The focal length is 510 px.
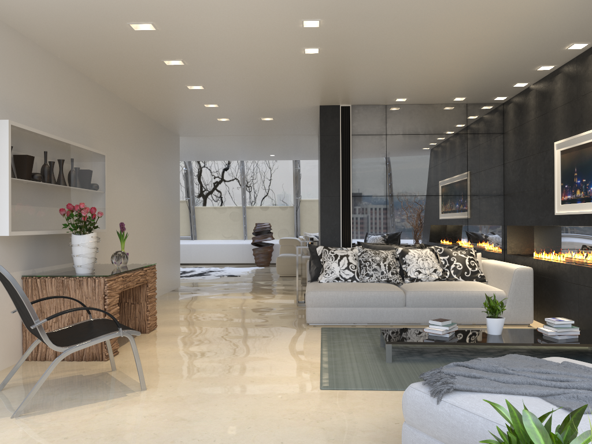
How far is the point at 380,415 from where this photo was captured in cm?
320

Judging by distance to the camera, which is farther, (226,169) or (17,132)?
(226,169)

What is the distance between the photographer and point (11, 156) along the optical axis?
4111mm

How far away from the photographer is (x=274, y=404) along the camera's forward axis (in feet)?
11.2

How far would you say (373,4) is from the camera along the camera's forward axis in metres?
3.98

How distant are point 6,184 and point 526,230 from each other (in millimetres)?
6340

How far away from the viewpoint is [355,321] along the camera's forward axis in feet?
19.5

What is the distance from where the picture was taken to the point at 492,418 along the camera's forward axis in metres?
2.06

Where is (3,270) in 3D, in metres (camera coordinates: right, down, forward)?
(-1.81, 0.30, 3.17)

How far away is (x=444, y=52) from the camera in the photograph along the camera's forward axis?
513 cm

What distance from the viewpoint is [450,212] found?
7299 millimetres

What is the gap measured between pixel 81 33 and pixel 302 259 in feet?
13.7

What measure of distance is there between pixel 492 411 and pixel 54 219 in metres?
4.14

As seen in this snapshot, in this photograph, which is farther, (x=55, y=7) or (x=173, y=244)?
(x=173, y=244)

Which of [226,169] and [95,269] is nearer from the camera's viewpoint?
[95,269]

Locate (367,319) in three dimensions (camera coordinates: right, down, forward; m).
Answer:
(0.83, 1.13, 5.95)

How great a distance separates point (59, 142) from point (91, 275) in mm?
1359

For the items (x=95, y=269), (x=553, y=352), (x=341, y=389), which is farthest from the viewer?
(x=95, y=269)

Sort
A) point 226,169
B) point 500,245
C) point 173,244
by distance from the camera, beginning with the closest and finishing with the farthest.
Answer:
point 500,245, point 173,244, point 226,169

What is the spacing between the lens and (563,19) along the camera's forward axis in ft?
14.1

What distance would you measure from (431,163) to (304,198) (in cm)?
804

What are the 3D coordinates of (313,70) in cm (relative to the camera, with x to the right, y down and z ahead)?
(19, -168, 570)

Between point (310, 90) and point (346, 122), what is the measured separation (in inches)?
39.7
